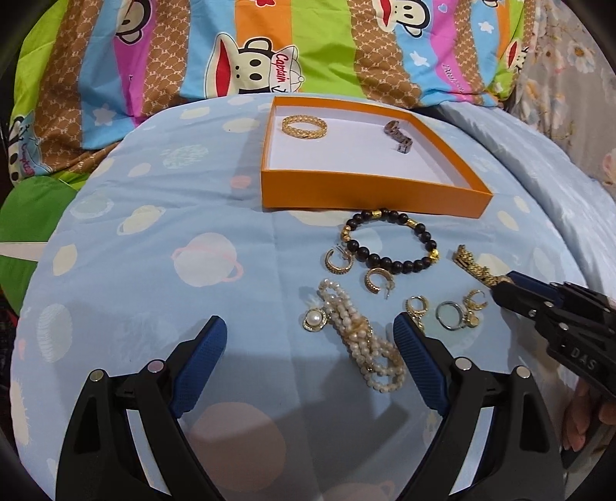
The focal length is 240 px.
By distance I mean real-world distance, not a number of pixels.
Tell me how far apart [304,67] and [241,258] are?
0.49 meters

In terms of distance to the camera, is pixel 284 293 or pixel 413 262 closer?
pixel 284 293

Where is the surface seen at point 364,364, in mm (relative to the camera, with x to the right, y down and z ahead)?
(28, 57, 106)

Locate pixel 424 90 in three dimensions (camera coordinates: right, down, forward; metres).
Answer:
(0.274, -0.377, 0.414)

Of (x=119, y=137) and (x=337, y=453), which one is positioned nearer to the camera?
(x=337, y=453)

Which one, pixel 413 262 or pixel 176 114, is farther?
pixel 176 114

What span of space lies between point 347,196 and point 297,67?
1.472 feet

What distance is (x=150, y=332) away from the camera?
10.7 cm

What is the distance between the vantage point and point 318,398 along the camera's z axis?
0.320 feet

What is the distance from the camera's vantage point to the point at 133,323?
0.353 feet

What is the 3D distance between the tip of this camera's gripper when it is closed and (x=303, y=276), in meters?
0.02

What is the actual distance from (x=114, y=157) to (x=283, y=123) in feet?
0.77

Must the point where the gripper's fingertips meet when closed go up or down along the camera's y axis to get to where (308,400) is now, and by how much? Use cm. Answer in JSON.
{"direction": "down", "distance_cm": 3.7}

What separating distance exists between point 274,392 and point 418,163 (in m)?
0.27

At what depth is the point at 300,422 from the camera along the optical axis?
8.9cm

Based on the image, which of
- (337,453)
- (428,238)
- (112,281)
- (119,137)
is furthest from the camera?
(119,137)

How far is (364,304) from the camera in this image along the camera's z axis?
131mm

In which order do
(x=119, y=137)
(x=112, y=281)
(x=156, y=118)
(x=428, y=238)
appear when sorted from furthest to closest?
(x=119, y=137) → (x=156, y=118) → (x=428, y=238) → (x=112, y=281)

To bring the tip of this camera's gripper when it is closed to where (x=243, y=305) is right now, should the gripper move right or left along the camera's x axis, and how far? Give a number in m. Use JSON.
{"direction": "left", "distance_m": 0.035}

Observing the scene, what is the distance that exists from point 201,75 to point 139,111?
0.555 ft

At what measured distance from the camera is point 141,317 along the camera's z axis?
111 mm

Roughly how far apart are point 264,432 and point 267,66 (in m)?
0.57

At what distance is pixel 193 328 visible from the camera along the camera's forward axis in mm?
113

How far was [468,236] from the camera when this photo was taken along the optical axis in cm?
17.4

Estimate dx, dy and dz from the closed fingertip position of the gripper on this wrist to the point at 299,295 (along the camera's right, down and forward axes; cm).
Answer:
(-0.4, -0.9, 0.1)

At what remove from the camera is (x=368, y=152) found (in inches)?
9.56

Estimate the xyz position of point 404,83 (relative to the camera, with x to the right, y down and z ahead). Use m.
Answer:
(0.222, -0.384, 0.412)
